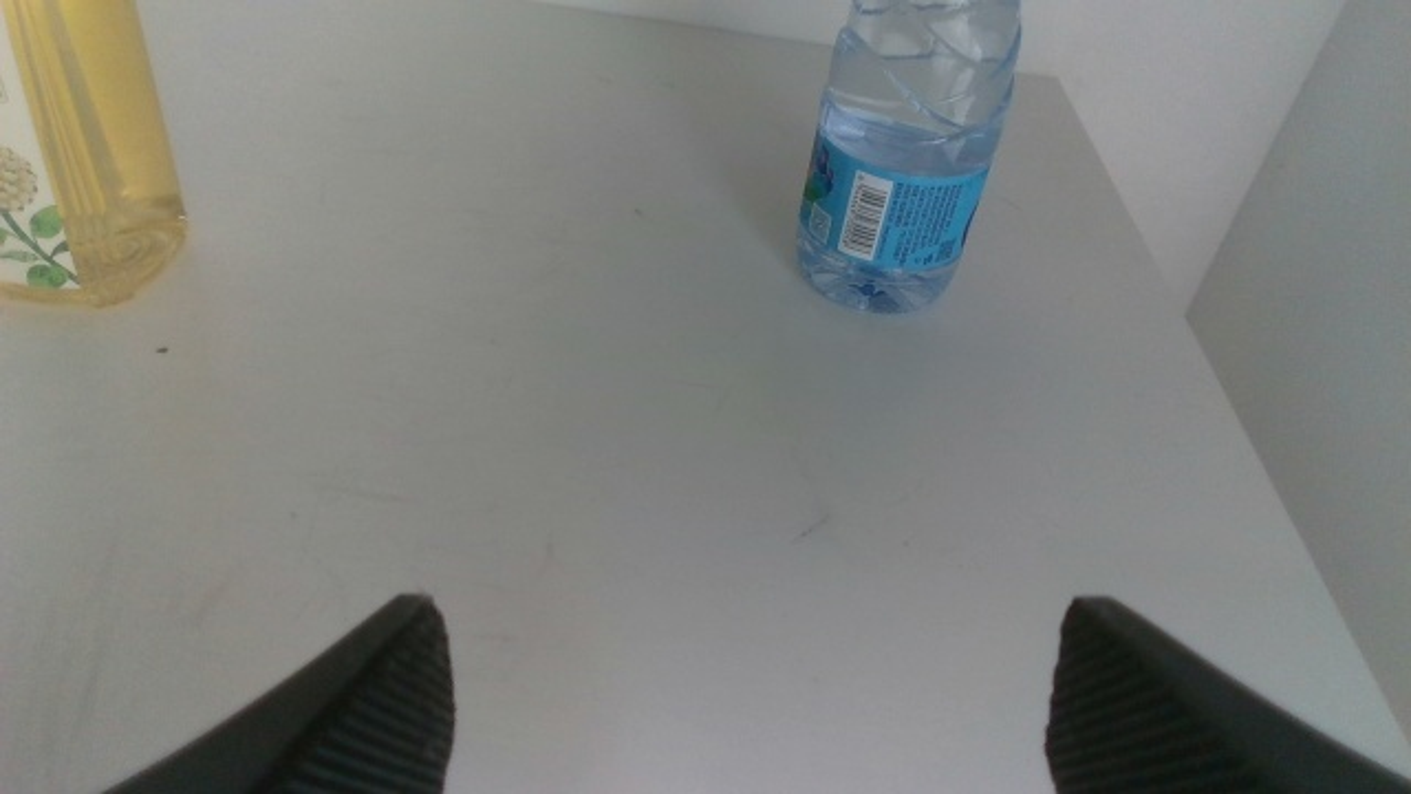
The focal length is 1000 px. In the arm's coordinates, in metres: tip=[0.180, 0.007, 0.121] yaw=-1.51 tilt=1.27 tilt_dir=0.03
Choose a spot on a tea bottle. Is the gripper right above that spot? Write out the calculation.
Tea bottle: pixel (80, 153)
Spot straight below the gripper: below the picture
Error right in the picture ≈ -0.198 m
Error up in the picture ≈ 0.218 m
Picture right, in the arm's axes = (cos(yaw), sin(yaw)) = (cos(-1.51), sin(-1.51)) = (0.061, -0.998)
Picture up, in the arm's axes = (-sin(yaw), cos(yaw)) = (0.998, 0.061)
Move = error right × picture right + error up × picture up = -0.198 × (0.061, -0.998) + 0.218 × (0.998, 0.061) = (0.205, 0.211) m
New position = tip + move = (0.180, 0.007) + (0.205, 0.211) = (0.385, 0.218) m
Length of the move = √(0.205² + 0.211²) = 0.294 m
Lined up (within 0.02 m)? 0.294 ≥ 0.02, so no
